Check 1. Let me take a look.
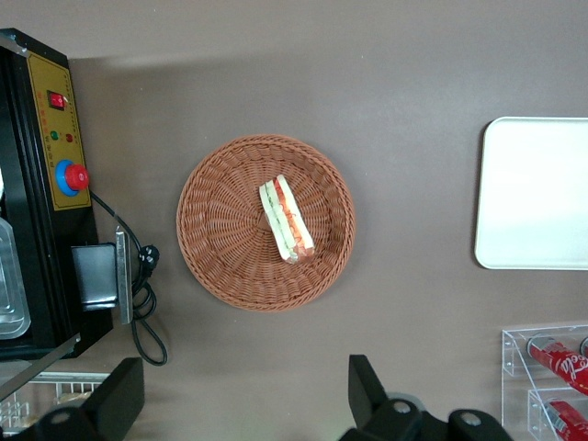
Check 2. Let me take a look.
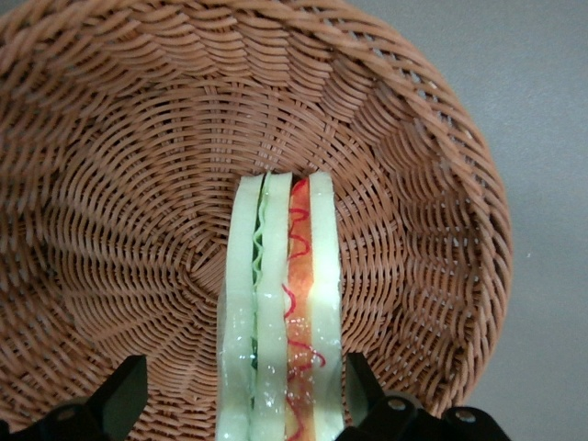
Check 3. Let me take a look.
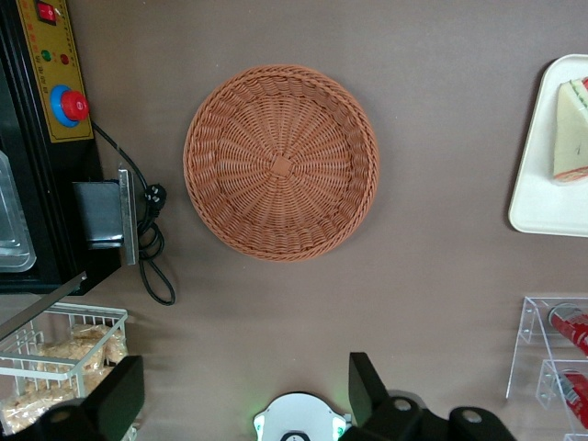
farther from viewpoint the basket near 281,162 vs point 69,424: The basket near 281,162.
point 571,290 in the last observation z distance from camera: 610 mm.
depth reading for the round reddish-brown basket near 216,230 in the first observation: 623 mm.
